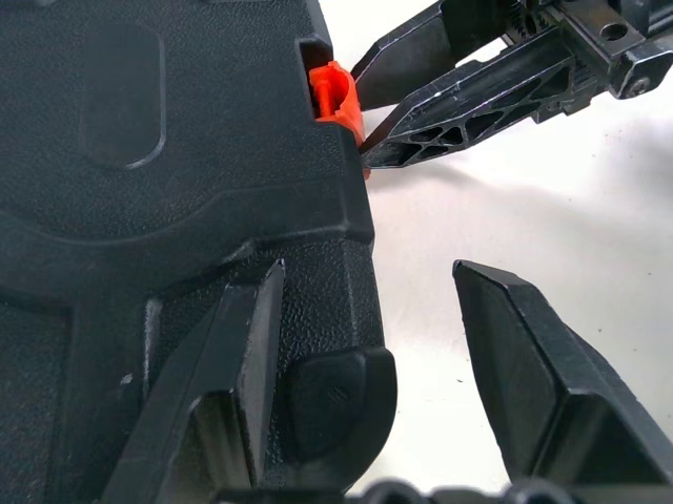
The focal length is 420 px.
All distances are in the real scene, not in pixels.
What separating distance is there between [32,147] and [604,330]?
0.669ft

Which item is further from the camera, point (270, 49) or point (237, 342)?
point (270, 49)

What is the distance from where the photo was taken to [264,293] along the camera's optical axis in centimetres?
8.7

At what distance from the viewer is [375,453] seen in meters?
0.095

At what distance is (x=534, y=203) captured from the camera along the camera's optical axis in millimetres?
180

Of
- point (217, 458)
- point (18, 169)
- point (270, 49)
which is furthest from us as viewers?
point (270, 49)

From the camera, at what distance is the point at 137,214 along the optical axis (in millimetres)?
111

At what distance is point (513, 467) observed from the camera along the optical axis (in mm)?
74

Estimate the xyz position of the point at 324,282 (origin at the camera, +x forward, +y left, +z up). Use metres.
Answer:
(0.111, 0.003, -0.008)

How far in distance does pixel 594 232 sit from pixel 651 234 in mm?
26

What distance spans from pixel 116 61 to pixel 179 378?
0.395 ft

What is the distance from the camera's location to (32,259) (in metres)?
0.101

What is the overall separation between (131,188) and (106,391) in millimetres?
54

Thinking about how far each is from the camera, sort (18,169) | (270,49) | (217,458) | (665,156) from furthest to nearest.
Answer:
(665,156) → (270,49) → (18,169) → (217,458)

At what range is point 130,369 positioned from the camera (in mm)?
94

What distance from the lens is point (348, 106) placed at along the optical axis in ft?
0.460

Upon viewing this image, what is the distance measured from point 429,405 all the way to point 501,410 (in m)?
0.061

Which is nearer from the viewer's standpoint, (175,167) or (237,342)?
(237,342)

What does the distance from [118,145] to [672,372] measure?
0.206 m

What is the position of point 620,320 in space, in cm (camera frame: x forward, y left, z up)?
(16.0, -11.1, -2.7)

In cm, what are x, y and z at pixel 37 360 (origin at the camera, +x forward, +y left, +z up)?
(9.3, 6.8, -2.5)

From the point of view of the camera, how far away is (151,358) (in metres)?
0.096

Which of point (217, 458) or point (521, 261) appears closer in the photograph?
point (217, 458)
